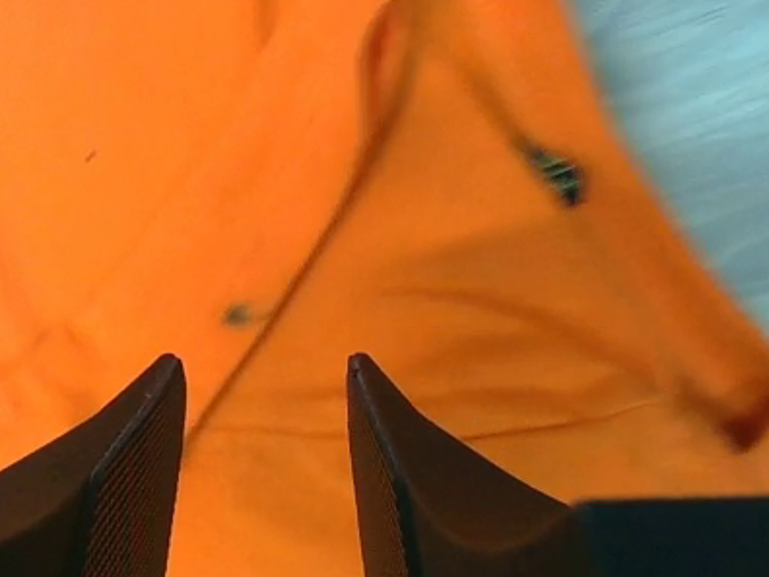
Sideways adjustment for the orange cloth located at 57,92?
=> 6.6 centimetres left
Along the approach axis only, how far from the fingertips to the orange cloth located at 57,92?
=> 11.2 centimetres
